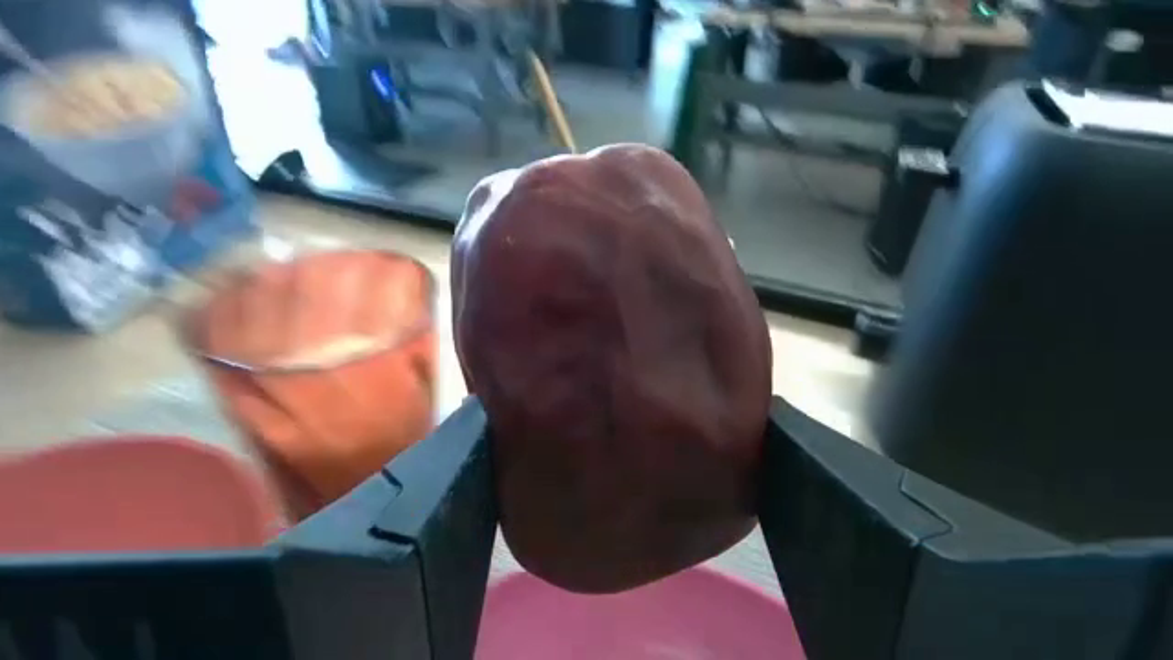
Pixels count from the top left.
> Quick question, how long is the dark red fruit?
The span of the dark red fruit along its longest direction is 7.3 cm.
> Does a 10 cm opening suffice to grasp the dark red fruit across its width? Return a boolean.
true
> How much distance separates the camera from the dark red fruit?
The dark red fruit is at a depth of 9.1 cm.
